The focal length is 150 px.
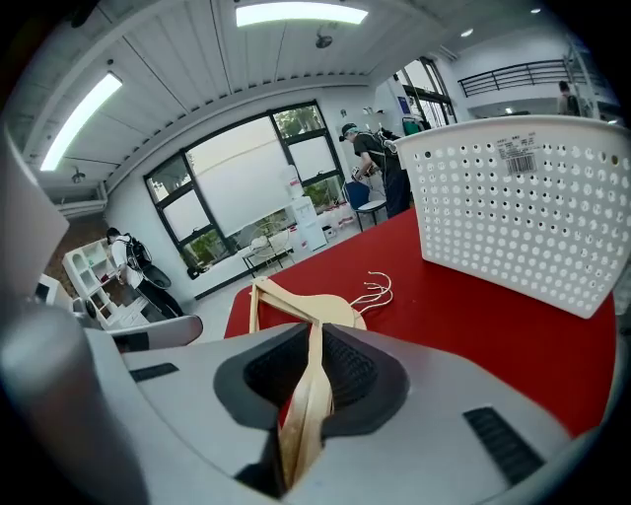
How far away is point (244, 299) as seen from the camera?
0.367m

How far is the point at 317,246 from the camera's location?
246.1cm

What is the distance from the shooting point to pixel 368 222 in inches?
102.12

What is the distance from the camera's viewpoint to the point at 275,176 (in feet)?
8.480

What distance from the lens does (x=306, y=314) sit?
0.727ft

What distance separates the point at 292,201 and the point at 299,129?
1553 mm

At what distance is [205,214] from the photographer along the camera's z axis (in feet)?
7.814

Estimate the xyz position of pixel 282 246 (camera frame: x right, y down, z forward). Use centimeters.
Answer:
(-50.7, -7.3, 245.0)

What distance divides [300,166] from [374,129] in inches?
58.03

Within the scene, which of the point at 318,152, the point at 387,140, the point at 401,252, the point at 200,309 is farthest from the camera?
the point at 318,152

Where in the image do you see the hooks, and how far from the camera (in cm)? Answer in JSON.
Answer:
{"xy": [375, 291], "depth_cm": 24.3}

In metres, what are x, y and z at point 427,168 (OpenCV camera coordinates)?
(0.154, -0.111, 0.158)

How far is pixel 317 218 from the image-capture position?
7.654ft

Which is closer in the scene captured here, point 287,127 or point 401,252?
point 401,252

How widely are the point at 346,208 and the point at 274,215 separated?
4.523 feet

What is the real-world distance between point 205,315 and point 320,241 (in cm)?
227.3

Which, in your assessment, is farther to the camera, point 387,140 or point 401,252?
point 387,140

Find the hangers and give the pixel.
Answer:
(297, 301)

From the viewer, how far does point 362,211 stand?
2.037 meters
